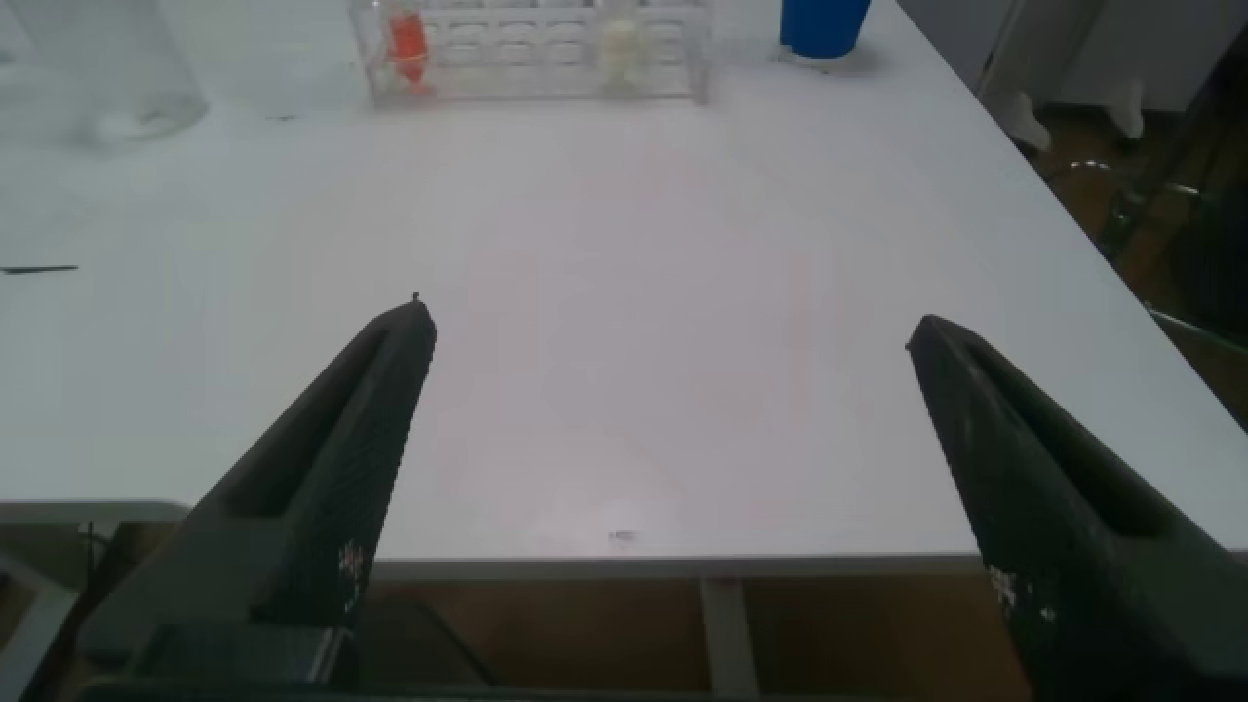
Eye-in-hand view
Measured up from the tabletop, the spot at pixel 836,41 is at twenty-two millimetres.
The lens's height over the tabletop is two hundred twenty-five millimetres.
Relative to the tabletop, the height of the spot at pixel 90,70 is forty-five millimetres.
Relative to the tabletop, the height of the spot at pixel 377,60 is twenty-eight millimetres.
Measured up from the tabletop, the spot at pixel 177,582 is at one hundred fifty-eight millimetres.
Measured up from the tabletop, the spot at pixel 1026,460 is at one hundred forty-eight millimetres.
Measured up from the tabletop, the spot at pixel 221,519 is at one hundred fifty-five millimetres.
